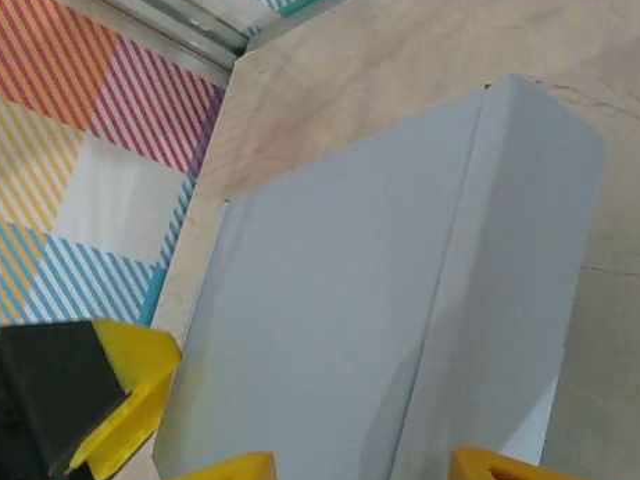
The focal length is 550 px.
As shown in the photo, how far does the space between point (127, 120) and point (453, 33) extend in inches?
13.14

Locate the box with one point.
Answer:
[329,329]

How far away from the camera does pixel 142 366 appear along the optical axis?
0.733ft

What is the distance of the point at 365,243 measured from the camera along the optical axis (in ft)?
0.428

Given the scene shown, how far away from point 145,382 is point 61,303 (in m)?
0.275

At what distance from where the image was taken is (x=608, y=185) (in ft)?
0.485

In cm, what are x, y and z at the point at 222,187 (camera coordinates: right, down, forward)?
(-6.5, -3.5, 37.7)

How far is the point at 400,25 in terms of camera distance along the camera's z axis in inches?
10.37

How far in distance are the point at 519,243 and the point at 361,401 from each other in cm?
4.5

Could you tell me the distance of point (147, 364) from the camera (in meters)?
0.226

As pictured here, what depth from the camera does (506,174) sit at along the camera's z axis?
99mm

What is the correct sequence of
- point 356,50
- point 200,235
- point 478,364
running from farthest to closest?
point 200,235 > point 356,50 > point 478,364

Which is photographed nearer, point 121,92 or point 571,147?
point 571,147

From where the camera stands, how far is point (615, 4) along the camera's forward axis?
0.167 m

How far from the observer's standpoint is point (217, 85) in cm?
51.6

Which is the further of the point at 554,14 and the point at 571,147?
the point at 554,14

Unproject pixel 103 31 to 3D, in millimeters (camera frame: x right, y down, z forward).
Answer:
(-177, -171, 468)

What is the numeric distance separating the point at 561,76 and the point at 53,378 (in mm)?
208
